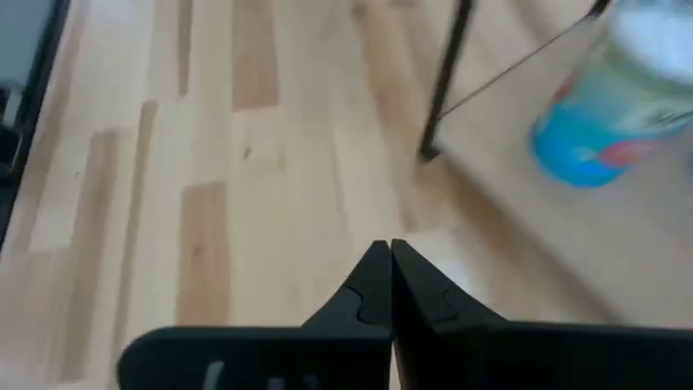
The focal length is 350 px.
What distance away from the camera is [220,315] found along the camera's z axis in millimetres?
245

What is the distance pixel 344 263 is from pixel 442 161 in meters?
0.12

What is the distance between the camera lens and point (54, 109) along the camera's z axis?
1.147ft

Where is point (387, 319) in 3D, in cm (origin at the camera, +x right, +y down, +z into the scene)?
(0.7, 2.1, 6.2)

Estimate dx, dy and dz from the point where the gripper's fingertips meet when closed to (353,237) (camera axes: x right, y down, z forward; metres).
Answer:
(-0.008, 0.011, 0.158)

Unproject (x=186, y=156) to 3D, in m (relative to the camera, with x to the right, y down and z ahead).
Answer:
(-0.148, -0.038, 0.316)

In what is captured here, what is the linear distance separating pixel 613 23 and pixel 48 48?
527 millimetres

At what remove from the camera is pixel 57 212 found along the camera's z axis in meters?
0.29

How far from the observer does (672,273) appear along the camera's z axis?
197 millimetres

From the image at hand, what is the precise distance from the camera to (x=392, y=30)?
380 mm

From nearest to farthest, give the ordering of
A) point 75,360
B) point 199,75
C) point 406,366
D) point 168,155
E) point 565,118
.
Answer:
point 406,366, point 565,118, point 75,360, point 168,155, point 199,75

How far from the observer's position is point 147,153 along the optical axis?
32.0cm

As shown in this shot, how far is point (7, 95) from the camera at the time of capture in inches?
13.47

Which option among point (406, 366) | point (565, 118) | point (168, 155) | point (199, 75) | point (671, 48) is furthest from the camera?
point (199, 75)

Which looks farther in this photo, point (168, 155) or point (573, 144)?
point (168, 155)

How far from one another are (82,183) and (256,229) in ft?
0.56

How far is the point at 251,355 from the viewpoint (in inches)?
1.39

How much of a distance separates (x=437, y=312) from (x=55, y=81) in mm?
471

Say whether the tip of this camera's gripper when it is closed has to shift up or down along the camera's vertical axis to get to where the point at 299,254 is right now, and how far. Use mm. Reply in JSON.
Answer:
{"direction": "down", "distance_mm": 23}

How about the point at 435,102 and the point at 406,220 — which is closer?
the point at 435,102

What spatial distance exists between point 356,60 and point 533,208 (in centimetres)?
23.3

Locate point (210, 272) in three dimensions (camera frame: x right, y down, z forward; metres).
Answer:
(-0.104, 0.055, 0.261)

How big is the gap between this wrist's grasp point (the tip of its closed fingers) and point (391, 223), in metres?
0.16

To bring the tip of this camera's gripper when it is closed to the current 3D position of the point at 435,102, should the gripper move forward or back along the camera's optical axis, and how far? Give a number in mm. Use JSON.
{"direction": "forward", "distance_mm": 124}

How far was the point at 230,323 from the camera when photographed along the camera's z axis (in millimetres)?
242

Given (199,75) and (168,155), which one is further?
(199,75)

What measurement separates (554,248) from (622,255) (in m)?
0.04
